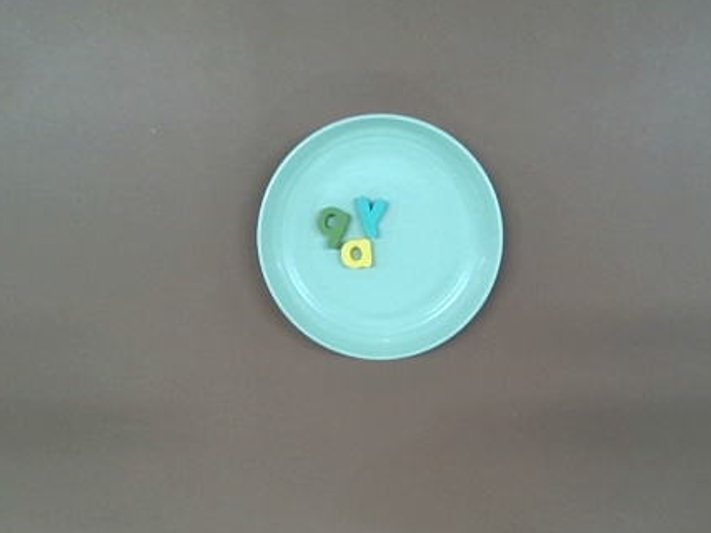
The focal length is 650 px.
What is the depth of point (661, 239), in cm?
54.5
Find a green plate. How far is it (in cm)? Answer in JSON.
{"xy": [427, 298], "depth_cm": 55.4}
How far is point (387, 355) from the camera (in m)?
0.547
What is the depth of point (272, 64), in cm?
51.4
